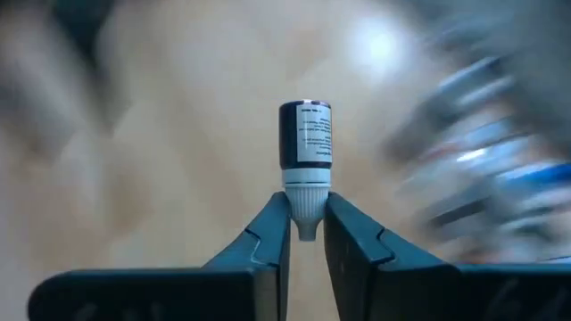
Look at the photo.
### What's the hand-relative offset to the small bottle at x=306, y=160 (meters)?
0.004 m to the left, 0.023 m up and 0.008 m back.

